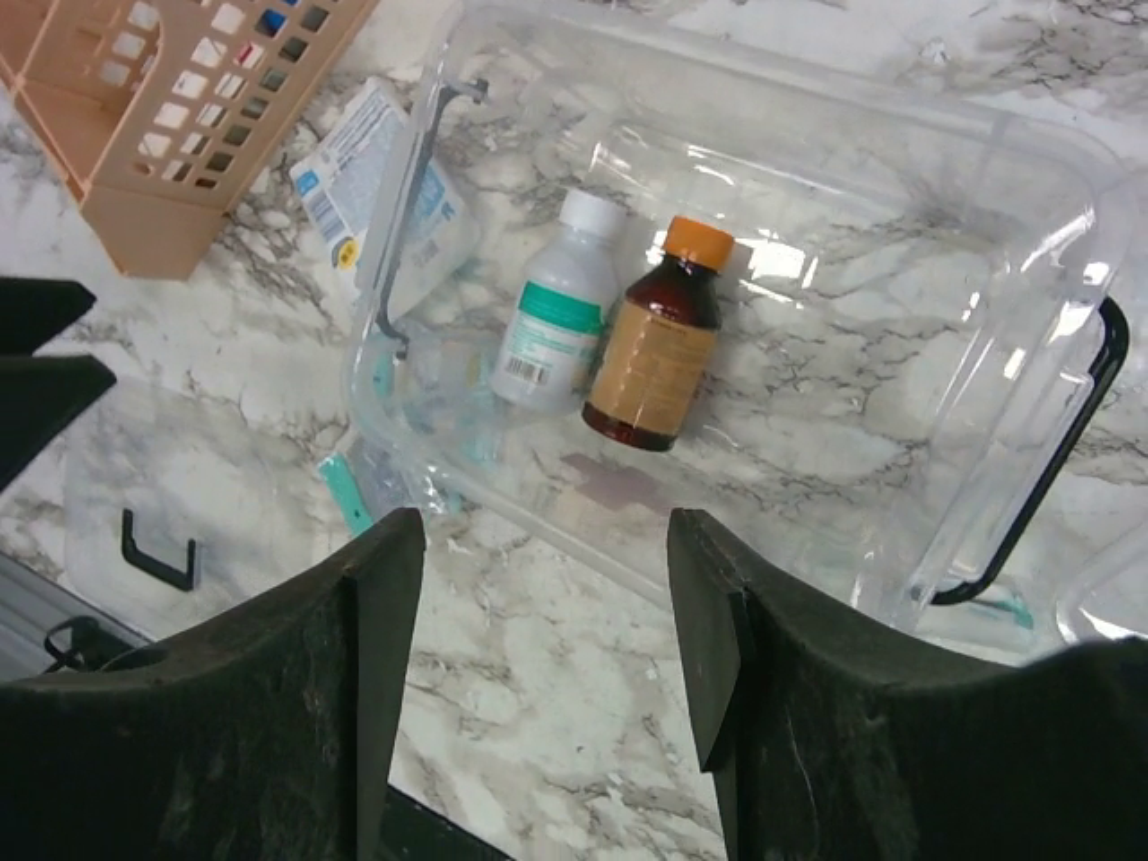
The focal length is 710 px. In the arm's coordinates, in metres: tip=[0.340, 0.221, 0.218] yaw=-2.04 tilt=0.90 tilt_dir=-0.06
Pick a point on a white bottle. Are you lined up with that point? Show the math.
White bottle: pixel (547, 354)
Where the gripper would land if it went straight down: (746, 440)
Gap right in the image ≈ -0.080 m
Gap up in the image ≈ 0.040 m
Image right, in the arm's axes = (cos(yaw), sin(yaw)) = (cos(-2.04), sin(-2.04)) = (-0.452, -0.892)
Image up, in the arm's axes = (-sin(yaw), cos(yaw)) = (0.892, -0.452)
Move = gap right × image right + gap up × image up = -0.080 × (-0.452, -0.892) + 0.040 × (0.892, -0.452) = (0.072, 0.053) m
Goal = tip + move = (0.340, 0.221) + (0.072, 0.053) = (0.412, 0.274) m
Length of the move = √(0.072² + 0.053²) = 0.089 m
Lined up (within 0.02 m)? 0.089 ≥ 0.02, so no
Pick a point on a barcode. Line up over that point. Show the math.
Barcode: pixel (320, 210)
Where the gripper would land if it went straight down: (746, 440)
Gap right in the image ≈ -0.237 m
Gap up in the image ≈ 0.124 m
Image right, in the arm's axes = (cos(yaw), sin(yaw)) = (cos(-2.04), sin(-2.04)) = (-0.452, -0.892)
Image up, in the arm's axes = (-sin(yaw), cos(yaw)) = (0.892, -0.452)
Move = gap right × image right + gap up × image up = -0.237 × (-0.452, -0.892) + 0.124 × (0.892, -0.452) = (0.218, 0.155) m
Goal = tip + move = (0.340, 0.221) + (0.218, 0.155) = (0.558, 0.376) m
Length of the move = √(0.218² + 0.155²) = 0.267 m
Lined up before moving (within 0.02 m)? 0.267 ≥ 0.02, so no
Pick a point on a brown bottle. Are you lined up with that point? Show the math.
Brown bottle: pixel (668, 323)
Where the gripper would land if it went straight down: (746, 440)
Gap right in the image ≈ -0.024 m
Gap up in the image ≈ 0.052 m
Image right, in the arm's axes = (cos(yaw), sin(yaw)) = (cos(-2.04), sin(-2.04)) = (-0.452, -0.892)
Image up, in the arm's axes = (-sin(yaw), cos(yaw)) = (0.892, -0.452)
Move = gap right × image right + gap up × image up = -0.024 × (-0.452, -0.892) + 0.052 × (0.892, -0.452) = (0.057, -0.002) m
Goal = tip + move = (0.340, 0.221) + (0.057, -0.002) = (0.397, 0.219) m
Length of the move = √(0.057² + (-0.002)²) = 0.057 m
Lined up (within 0.02 m)? 0.057 ≥ 0.02, so no
